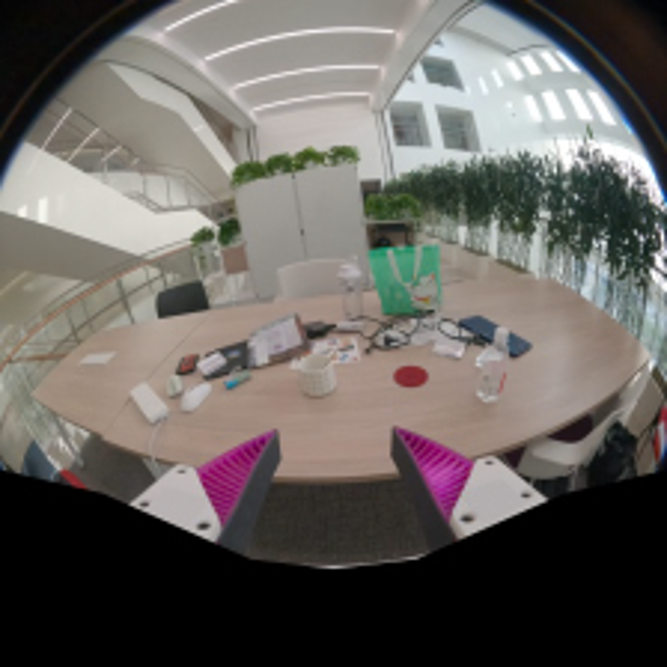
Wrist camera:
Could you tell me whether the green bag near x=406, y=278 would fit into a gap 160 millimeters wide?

no

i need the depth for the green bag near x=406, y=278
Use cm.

approx. 88.3 centimeters

